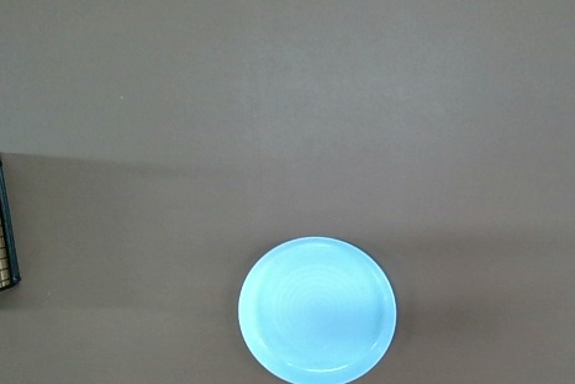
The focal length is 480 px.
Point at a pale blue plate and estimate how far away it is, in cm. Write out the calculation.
Pixel: (318, 304)
Edges: (238, 312), (395, 312)
Size in pixels = 395 - 238 = 157 px
Actual size ≈ 18.5 cm
Distance = focal length × actual size / size in pixels = 480 × 18.5 / 157 = 56.6 cm
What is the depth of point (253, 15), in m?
0.505
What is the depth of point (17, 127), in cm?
53.4
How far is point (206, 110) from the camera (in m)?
0.527
